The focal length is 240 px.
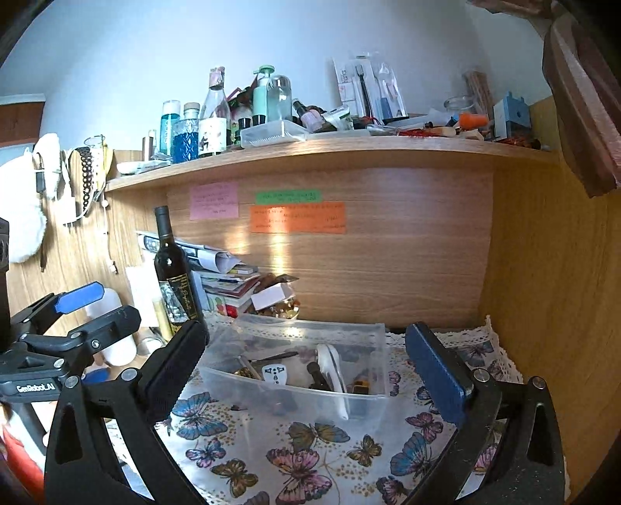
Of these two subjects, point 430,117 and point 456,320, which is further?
point 456,320

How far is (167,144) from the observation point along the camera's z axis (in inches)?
15.78

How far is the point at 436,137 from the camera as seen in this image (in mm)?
197

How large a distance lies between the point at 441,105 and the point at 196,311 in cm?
63.8

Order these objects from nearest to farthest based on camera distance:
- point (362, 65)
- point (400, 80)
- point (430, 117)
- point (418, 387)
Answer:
point (430, 117) → point (418, 387) → point (362, 65) → point (400, 80)

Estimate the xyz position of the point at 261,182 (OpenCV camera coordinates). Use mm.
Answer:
(-91, -158, 483)

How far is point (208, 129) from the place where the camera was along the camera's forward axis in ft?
0.95

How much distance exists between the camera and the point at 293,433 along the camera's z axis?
247mm

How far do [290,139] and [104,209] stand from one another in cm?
42.8

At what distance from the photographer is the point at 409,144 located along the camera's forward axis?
0.21 meters

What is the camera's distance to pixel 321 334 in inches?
17.79

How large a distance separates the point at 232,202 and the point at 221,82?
0.27 metres

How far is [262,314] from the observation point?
475 millimetres

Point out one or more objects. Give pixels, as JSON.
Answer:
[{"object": "wooden side wall", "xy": [543, 291]}]

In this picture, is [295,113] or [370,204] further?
[370,204]

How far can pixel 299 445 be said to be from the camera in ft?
0.75

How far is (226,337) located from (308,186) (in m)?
0.34

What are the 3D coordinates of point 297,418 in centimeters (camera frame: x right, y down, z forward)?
(-1.0, 21.6, 26.9)
